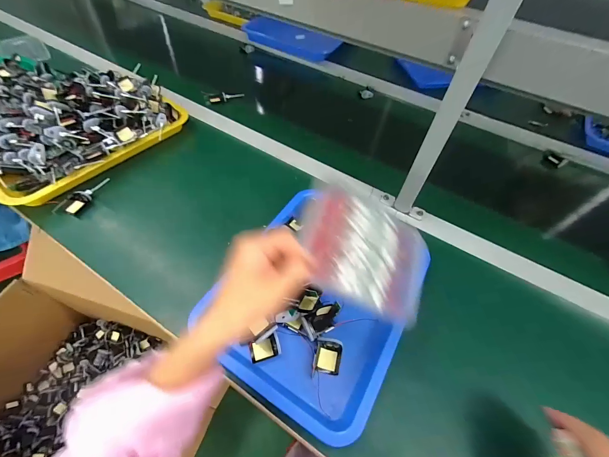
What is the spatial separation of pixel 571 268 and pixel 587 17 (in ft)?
3.588

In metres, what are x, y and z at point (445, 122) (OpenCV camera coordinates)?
(0.205, -0.154, 0.405)

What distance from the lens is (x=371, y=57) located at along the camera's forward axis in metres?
0.819

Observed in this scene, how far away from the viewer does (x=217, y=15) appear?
1064 millimetres

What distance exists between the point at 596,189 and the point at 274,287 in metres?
1.043

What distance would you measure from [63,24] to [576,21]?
7.464 feet

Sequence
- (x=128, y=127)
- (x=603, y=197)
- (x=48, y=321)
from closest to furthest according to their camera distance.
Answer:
1. (x=128, y=127)
2. (x=603, y=197)
3. (x=48, y=321)

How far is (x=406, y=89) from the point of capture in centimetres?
82.7

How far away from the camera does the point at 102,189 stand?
53.3cm

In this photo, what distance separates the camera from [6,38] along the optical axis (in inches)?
32.56

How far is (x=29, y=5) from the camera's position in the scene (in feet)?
4.308

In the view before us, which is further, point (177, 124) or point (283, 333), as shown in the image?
point (177, 124)

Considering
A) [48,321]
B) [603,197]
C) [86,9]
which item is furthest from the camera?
[86,9]

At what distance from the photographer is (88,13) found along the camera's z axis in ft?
4.471

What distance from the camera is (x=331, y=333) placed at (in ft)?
1.316

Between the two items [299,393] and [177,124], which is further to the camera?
[177,124]

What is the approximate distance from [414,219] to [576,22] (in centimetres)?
125.3

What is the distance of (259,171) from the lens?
0.544 meters

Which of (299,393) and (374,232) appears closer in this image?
(374,232)

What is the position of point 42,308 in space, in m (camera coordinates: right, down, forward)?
(-0.807, 0.246, 0.858)

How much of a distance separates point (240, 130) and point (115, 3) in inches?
52.78

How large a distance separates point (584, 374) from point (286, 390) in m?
0.466

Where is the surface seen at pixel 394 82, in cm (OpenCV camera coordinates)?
(26.9, -43.8, 83.6)
